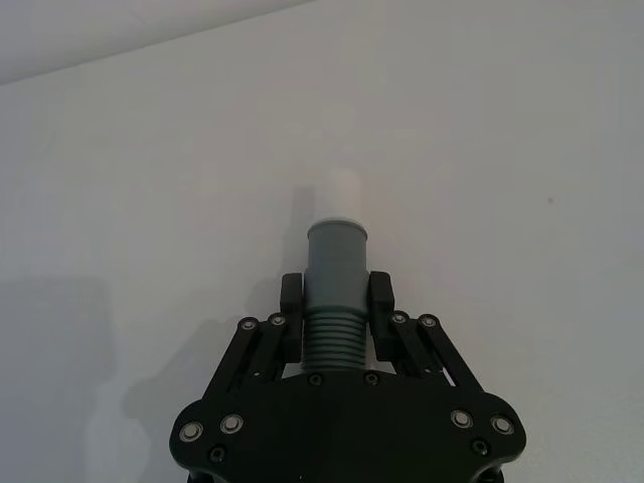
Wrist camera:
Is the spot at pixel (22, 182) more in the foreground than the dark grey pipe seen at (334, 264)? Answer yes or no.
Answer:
No.
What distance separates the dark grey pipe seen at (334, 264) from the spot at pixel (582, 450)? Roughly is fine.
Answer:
11 cm.
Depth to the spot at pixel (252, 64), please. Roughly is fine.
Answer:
27 cm.
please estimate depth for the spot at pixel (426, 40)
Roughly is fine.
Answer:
26 cm.
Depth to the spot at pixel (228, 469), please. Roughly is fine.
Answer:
9 cm.
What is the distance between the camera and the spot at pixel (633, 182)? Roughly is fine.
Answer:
20 cm.
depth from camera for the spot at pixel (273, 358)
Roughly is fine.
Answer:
13 cm.
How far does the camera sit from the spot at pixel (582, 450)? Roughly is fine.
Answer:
14 cm.
